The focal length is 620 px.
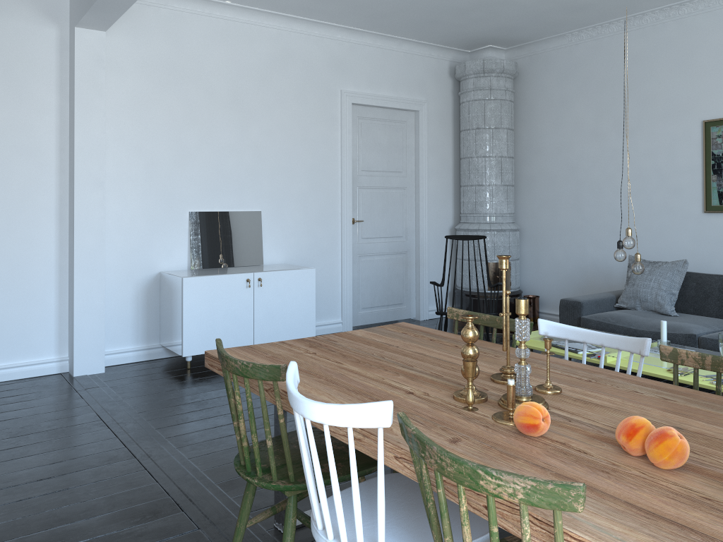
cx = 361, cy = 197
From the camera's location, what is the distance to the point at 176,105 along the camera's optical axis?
5376mm

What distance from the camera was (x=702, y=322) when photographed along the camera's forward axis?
15.5ft

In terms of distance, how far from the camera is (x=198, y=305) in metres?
4.88

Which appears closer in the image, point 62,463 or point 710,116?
point 62,463

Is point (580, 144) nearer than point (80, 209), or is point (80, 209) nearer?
point (80, 209)

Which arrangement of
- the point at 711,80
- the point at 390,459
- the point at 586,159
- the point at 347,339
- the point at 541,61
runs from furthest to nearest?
the point at 541,61 → the point at 586,159 → the point at 711,80 → the point at 347,339 → the point at 390,459

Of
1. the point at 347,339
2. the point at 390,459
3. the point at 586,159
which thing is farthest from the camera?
the point at 586,159

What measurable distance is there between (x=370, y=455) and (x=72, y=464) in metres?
2.23

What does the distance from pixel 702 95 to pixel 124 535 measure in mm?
5480

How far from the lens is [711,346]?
4294 millimetres

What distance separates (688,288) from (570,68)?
2630mm

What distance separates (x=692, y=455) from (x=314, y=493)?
916mm

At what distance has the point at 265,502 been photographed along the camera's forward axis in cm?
269

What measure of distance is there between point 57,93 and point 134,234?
1257 millimetres

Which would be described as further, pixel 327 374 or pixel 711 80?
pixel 711 80

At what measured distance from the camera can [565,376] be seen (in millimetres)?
2069

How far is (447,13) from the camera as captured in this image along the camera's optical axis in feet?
19.2

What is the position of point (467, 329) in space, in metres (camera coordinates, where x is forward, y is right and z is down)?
(1.83, 0.31, 0.39)

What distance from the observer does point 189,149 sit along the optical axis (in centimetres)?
544

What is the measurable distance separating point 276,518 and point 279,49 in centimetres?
444

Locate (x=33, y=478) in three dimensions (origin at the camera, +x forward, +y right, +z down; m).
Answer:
(2.93, -1.55, 1.33)

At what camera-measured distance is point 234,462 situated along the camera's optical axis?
204cm

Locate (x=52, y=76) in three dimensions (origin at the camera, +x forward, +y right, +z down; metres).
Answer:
(4.81, -2.39, -0.93)
